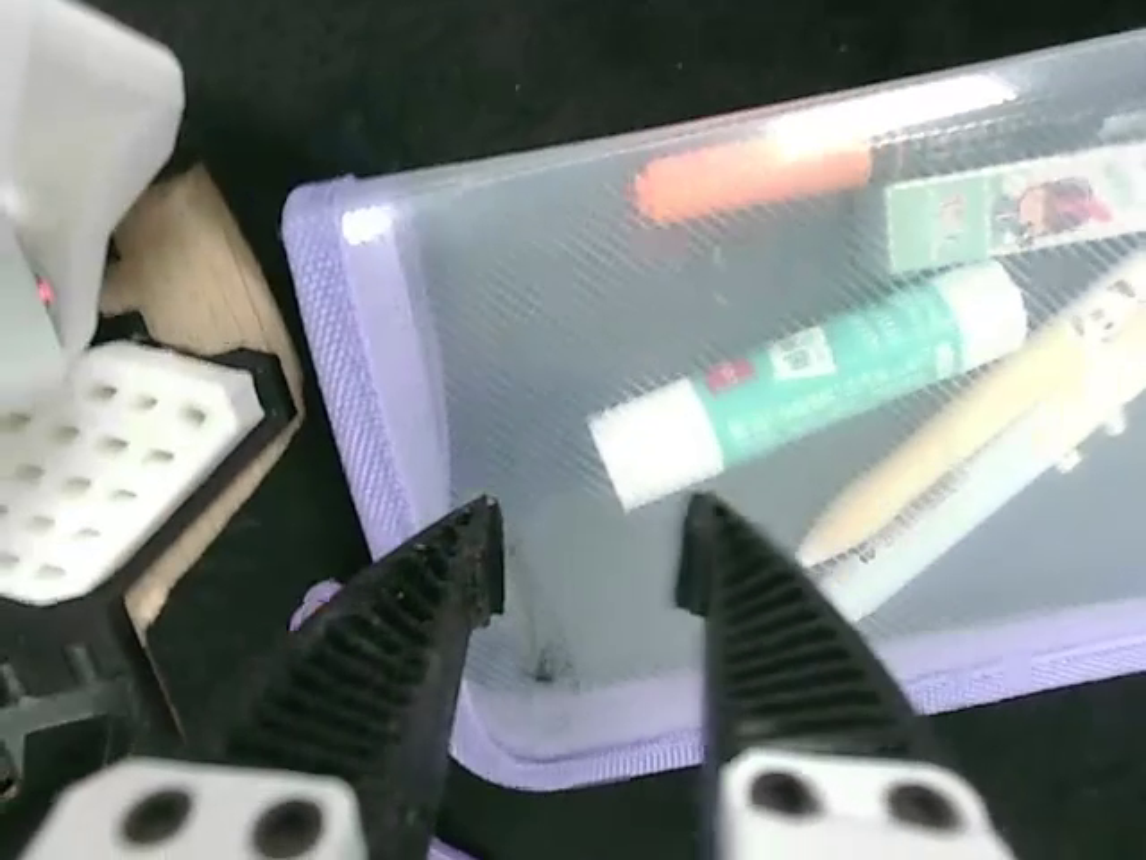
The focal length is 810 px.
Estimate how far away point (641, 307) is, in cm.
16.6
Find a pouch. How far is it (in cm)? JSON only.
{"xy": [521, 305], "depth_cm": 16.4}
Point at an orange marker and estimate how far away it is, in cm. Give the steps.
Pixel: (752, 180)
Opposite edges: (633, 196), (870, 149)
Span in the image = √((870 - 633)² + (196 - 149)²) = 242 px
Real span ≈ 4.6 cm
Distance from the camera = focal length × real span / span in the image = 810 × 4.6 / 242 = 15.4 cm
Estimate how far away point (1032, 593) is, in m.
0.18
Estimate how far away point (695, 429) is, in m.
0.17
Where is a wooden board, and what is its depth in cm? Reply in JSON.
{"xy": [196, 305], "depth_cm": 16.7}
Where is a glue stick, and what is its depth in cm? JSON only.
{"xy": [804, 377], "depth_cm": 16.8}
